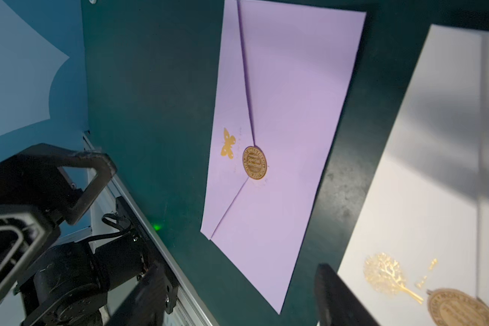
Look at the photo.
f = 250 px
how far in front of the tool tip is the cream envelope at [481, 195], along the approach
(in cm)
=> 2.5cm
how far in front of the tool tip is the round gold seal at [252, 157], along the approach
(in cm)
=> 11.4cm
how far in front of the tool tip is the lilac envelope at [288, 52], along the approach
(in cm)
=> 10.8cm
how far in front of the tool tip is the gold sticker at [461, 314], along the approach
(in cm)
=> 1.2cm
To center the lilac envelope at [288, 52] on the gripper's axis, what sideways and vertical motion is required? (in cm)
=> 3.3cm to the right, 6.0cm up
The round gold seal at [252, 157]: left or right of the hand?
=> right
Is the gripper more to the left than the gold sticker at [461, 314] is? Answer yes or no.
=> yes
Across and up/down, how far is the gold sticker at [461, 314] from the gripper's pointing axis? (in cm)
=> 10.8cm to the right, 3.8cm down
